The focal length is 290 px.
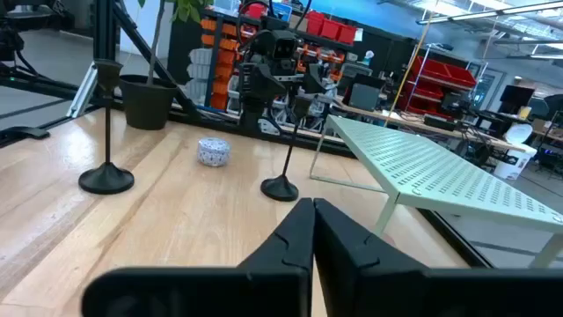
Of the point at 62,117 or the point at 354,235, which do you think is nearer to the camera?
the point at 354,235

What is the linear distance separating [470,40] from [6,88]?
5358mm

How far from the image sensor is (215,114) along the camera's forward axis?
0.782 metres

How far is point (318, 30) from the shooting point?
2201mm

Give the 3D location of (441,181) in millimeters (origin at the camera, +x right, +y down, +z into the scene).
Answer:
(187, 26, 334)

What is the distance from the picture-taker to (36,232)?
11.56 inches

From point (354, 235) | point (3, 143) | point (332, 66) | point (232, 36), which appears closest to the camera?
point (354, 235)

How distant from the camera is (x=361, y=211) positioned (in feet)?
1.691

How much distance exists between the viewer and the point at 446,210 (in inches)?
11.09

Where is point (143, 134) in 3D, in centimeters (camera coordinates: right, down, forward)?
(-29.2, -5.4, 59.9)

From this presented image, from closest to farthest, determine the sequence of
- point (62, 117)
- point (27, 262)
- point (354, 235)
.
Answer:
point (354, 235)
point (27, 262)
point (62, 117)

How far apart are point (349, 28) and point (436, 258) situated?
216.6cm

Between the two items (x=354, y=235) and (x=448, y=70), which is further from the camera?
(x=448, y=70)

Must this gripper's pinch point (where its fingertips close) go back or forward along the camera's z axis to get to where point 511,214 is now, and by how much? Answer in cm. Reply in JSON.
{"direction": "forward", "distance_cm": 18.1}

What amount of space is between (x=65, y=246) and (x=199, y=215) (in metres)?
0.148

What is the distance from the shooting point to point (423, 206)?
10.95 inches

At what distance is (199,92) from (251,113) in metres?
2.333

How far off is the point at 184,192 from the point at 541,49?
5720 millimetres

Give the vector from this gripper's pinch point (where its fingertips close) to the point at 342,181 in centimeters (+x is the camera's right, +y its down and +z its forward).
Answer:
(12.0, 2.8, 50.9)

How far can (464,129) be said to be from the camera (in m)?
2.734

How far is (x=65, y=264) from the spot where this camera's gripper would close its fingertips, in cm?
28.1

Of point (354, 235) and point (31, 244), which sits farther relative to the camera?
point (31, 244)

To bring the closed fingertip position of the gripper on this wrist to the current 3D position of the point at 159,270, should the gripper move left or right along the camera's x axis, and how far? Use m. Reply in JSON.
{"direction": "left", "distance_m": 0.026}

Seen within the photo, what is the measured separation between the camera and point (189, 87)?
2.896 m

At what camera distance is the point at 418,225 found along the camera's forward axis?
0.516 m

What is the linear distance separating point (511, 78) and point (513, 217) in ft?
17.708

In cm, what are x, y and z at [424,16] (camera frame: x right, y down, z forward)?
(218.0, -220.4, 433.4)
